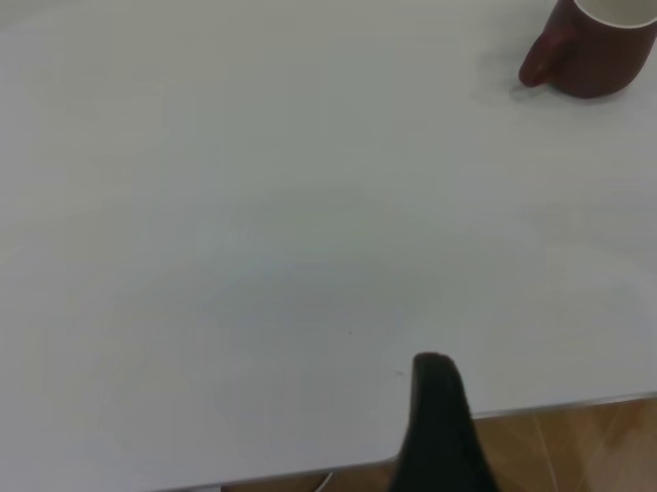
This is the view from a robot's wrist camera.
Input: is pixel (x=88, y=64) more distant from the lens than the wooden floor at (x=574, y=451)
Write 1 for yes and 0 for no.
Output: 0
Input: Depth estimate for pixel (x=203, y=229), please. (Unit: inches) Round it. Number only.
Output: 21
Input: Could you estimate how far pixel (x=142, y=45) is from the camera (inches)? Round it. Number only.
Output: 25
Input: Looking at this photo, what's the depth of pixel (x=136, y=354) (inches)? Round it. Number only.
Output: 19
